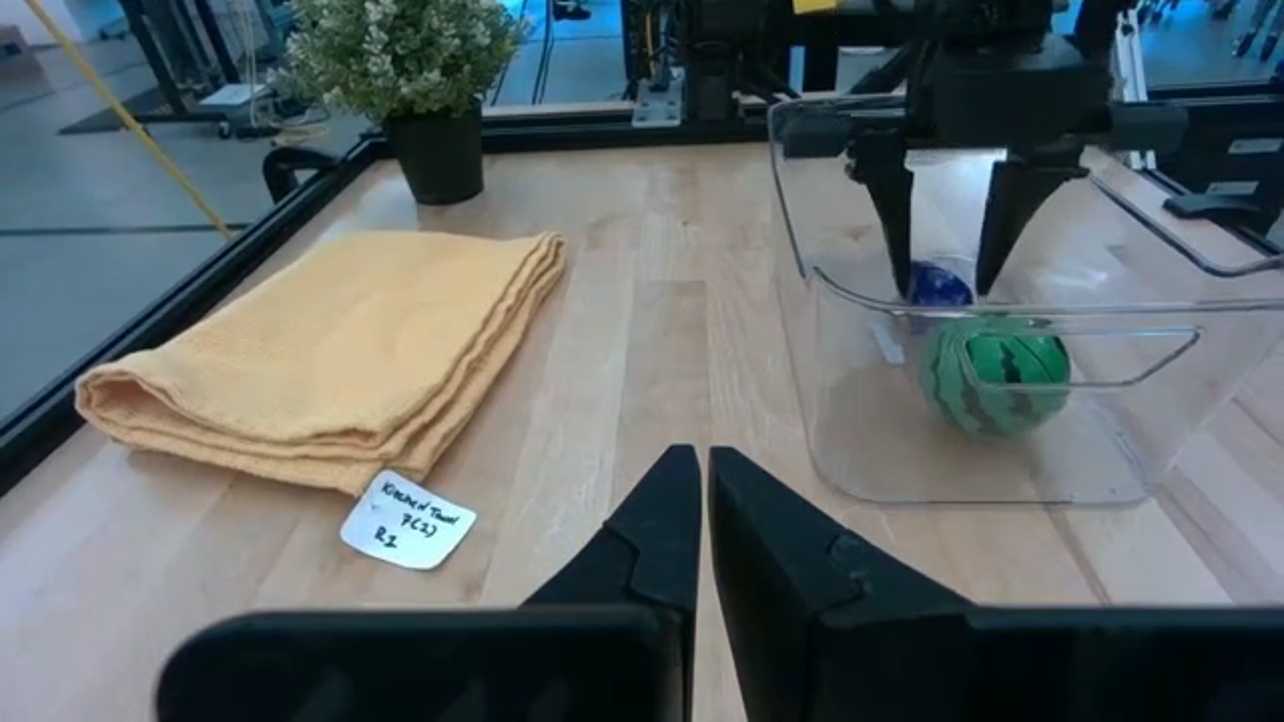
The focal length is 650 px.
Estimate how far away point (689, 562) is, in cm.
6.9
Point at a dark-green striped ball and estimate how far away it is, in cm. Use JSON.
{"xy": [978, 333], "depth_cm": 22.1}
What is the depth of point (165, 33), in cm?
339.5
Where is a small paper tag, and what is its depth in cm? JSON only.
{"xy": [408, 528], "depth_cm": 28.6}
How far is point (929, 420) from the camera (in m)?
0.257
